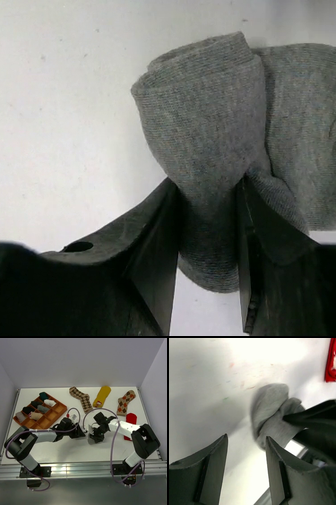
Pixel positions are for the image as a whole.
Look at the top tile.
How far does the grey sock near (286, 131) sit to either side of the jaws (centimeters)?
3.1 cm to the right.
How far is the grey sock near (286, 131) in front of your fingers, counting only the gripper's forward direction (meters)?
Approximately 0.012 m.
